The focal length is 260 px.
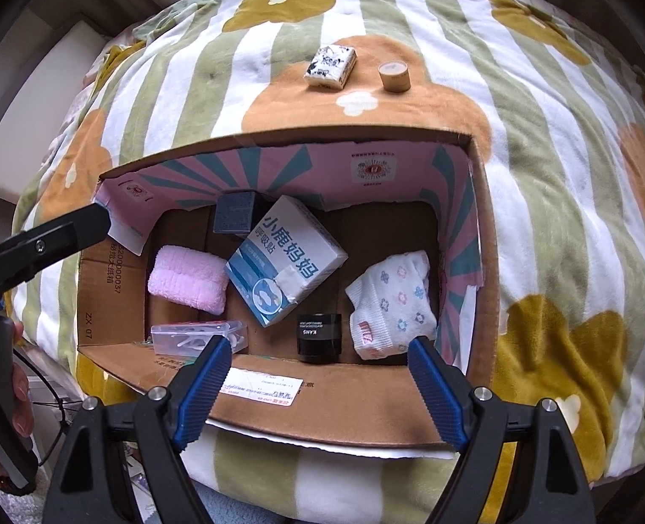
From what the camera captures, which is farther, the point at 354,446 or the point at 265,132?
the point at 265,132

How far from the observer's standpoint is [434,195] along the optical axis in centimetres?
18.5

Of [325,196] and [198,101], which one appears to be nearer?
[325,196]

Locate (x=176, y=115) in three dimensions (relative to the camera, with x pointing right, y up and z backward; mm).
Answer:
(-217, 221, -299)

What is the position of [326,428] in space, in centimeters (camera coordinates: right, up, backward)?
(0.3, -8.3, -11.0)

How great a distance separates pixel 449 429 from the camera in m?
0.065

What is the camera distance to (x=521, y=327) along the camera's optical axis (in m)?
0.161

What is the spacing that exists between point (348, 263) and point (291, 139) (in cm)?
10.9

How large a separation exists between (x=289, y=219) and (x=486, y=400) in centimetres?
16.5

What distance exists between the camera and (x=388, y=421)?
4.48 inches

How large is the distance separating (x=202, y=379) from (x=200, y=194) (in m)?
0.185

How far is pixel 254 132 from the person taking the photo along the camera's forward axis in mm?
139

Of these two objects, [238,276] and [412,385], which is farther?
[238,276]

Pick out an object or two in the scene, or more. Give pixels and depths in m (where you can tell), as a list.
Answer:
- blanket (551, 194)
- pink towel roll (188, 279): 0.209 m
- dark cube (235, 213): 0.205 m
- patterned tissue pack (331, 65): 0.246 m
- blue-white carton (286, 260): 0.188 m
- open cardboard box (318, 414): 0.122 m

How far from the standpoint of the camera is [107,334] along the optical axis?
0.604 ft

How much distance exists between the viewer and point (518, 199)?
0.581 feet

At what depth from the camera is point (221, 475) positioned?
0.499ft

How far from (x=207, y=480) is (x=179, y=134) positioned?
1.360 feet
